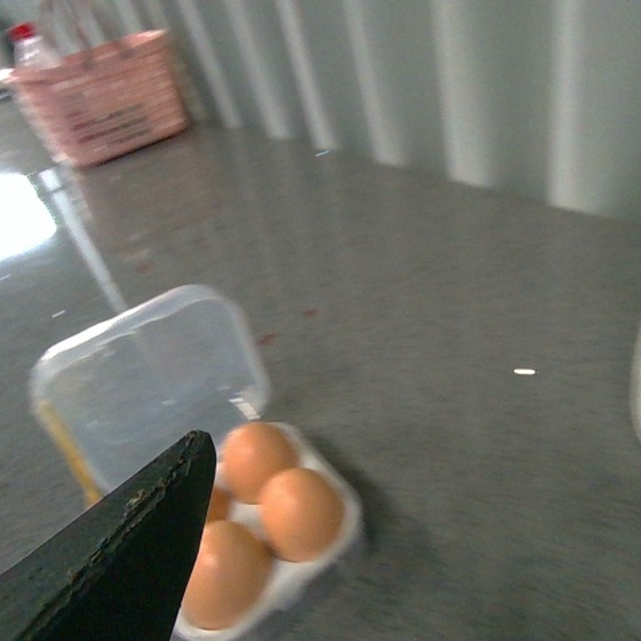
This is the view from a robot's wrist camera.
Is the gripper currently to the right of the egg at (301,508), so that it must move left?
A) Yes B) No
A) Yes
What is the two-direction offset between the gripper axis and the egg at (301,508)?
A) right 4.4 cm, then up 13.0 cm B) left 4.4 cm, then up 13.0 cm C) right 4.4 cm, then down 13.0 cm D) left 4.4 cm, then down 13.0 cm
D) left 4.4 cm, then down 13.0 cm
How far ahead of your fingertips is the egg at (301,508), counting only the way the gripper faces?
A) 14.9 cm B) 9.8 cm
B) 9.8 cm
